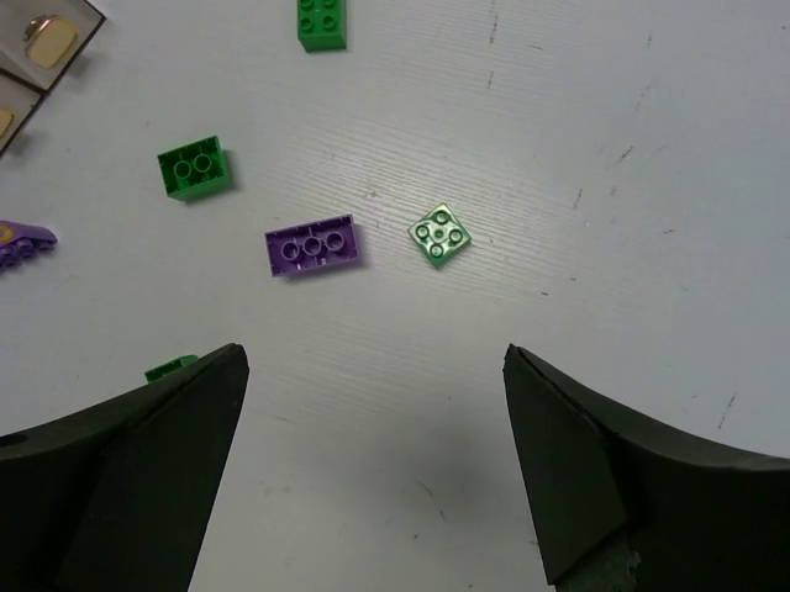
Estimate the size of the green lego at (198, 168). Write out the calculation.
True size: about 4.7 cm
Opposite edges: (165, 180), (225, 160)
Apparent size = sqrt((225 - 165)^2 + (180 - 160)^2) = 63 px
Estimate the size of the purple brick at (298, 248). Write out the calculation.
True size: about 6.3 cm
Opposite edges: (269, 255), (354, 237)
Apparent size = sqrt((354 - 269)^2 + (255 - 237)^2) = 87 px
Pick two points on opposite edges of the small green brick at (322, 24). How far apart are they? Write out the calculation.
True size: about 3.4 cm
Opposite edges: (297, 26), (344, 24)
Apparent size = sqrt((344 - 297)^2 + (26 - 24)^2) = 47 px
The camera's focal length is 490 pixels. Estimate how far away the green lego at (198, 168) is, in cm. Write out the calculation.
Depth = focal length * true size / apparent size = 490 * 4.7 / 63 = 36.6 cm
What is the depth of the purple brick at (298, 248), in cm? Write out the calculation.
Depth = focal length * true size / apparent size = 490 * 6.3 / 87 = 35.5 cm
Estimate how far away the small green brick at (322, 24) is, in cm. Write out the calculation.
Depth = focal length * true size / apparent size = 490 * 3.4 / 47 = 35.4 cm
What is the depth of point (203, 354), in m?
0.367
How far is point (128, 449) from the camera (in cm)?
8.5
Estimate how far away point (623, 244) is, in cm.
32.9
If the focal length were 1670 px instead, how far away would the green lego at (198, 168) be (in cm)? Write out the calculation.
Depth = focal length * true size / apparent size = 1670 * 4.7 / 63 = 124.6 cm
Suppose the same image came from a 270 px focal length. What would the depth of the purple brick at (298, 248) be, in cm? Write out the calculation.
Depth = focal length * true size / apparent size = 270 * 6.3 / 87 = 19.6 cm
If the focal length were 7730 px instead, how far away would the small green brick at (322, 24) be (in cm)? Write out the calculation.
Depth = focal length * true size / apparent size = 7730 * 3.4 / 47 = 559.2 cm
